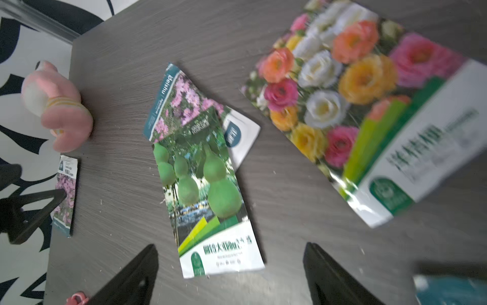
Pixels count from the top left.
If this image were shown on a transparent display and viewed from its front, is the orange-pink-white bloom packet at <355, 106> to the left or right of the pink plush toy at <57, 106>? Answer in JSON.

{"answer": "right"}

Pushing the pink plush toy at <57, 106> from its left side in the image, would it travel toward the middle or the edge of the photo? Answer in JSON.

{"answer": "the middle"}

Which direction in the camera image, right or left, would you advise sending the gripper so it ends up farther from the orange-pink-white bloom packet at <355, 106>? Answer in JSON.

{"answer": "left"}

